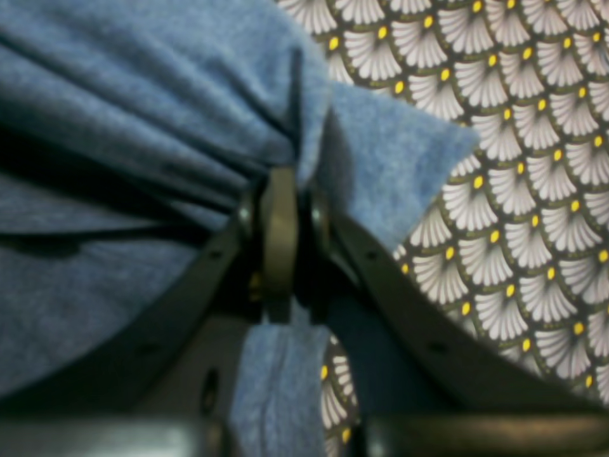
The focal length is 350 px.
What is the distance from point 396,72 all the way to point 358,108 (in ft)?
0.14

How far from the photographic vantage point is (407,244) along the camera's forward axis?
0.563 feet

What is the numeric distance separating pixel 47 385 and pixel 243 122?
0.306ft

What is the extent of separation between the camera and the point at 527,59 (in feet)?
0.63

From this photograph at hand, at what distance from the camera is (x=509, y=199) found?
0.609 ft

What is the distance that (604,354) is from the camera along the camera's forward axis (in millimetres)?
191

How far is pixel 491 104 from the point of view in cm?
18.6

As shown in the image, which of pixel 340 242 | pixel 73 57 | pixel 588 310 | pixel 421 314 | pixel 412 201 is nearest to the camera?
pixel 421 314

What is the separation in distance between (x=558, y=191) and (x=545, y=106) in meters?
0.05

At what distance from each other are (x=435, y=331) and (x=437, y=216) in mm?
125

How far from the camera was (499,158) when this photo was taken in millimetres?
185

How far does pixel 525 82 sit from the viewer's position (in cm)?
19.2

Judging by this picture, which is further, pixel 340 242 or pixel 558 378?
pixel 558 378

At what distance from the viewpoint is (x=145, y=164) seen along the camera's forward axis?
0.12 m

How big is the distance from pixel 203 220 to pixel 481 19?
0.18m

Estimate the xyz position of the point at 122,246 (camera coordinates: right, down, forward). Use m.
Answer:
(-0.067, 0.007, 0.127)

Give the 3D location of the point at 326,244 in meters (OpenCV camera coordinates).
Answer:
(0.005, 0.004, 0.089)

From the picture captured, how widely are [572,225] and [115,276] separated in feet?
0.74

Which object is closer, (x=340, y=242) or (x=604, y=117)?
(x=340, y=242)

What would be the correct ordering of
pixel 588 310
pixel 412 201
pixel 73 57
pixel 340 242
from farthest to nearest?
pixel 588 310
pixel 412 201
pixel 73 57
pixel 340 242

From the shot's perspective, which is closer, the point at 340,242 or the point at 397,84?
the point at 340,242

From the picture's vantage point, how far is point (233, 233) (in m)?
0.09

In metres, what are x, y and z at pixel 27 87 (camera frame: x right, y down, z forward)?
(-0.088, -0.045, 0.108)
